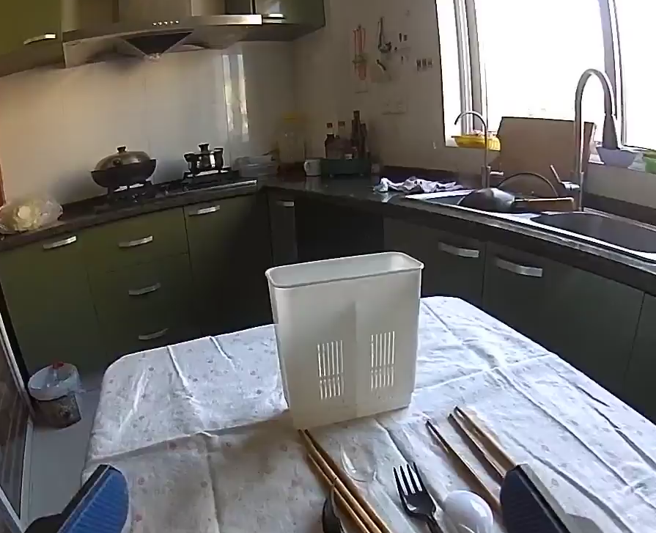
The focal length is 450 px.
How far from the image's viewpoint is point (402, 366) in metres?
0.449

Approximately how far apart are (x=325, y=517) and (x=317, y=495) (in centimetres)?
3.4

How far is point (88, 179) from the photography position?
2128 millimetres

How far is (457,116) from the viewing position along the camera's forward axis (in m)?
1.781

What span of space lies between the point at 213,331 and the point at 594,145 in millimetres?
1802

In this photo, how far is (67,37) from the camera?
1547 millimetres

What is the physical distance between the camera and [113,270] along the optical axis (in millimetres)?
1803

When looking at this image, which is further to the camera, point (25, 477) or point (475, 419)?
point (25, 477)

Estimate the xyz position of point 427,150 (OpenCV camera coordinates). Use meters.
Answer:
(0.433, -0.518, 1.913)

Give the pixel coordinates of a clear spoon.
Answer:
[359, 463]

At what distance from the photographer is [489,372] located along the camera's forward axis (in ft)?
1.699

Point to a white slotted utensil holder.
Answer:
(347, 335)

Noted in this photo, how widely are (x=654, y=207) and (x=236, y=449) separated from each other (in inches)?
51.05

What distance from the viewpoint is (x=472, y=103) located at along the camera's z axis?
1778 mm

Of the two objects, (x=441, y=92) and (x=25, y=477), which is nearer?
(x=25, y=477)

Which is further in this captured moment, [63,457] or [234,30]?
[234,30]

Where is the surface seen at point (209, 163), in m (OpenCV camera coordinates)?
(-0.583, -0.527, 2.175)

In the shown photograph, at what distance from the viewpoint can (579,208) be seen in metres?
1.162

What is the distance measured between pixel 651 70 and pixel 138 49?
7.082 feet
